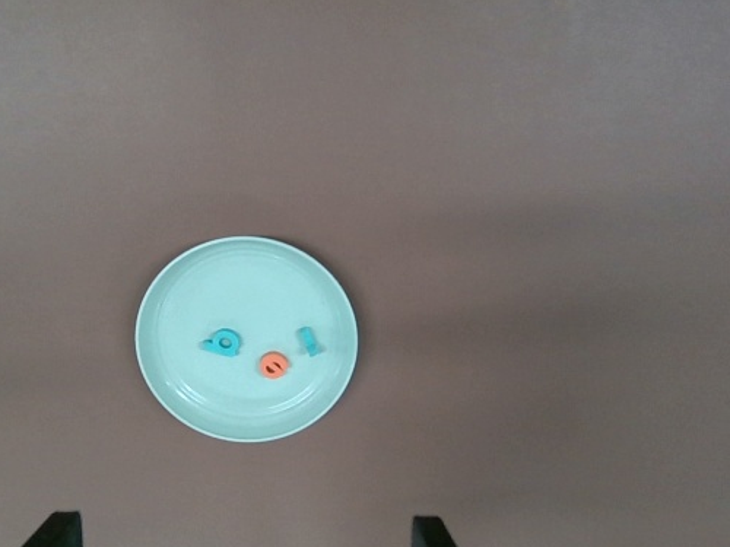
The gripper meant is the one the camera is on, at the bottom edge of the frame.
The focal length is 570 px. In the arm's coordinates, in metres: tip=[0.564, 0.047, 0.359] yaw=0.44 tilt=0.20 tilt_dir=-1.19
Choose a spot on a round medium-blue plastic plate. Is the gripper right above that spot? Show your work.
Round medium-blue plastic plate: pixel (259, 288)
Spot straight below the gripper: (277, 265)
Error right in the image ~ -0.017 m
Error up in the image ~ -0.021 m
Image right, in the arm's axes = (cos(yaw), sin(yaw)) = (cos(0.44), sin(0.44)) = (0.905, 0.426)
Image up, in the arm's axes = (-sin(yaw), cos(yaw)) = (-0.426, 0.905)
Move = error right * image right + error up * image up = -0.017 * (0.905, 0.426) + (-0.021) * (-0.426, 0.905) = (-0.006, -0.026) m
New position = tip + move = (0.564, 0.047) + (-0.006, -0.026) = (0.558, 0.021) m
Length of the move = sqrt((-0.006)**2 + (-0.026)**2) = 0.027 m
Lined up (within 0.02 m)? 0.027 >= 0.02, so no
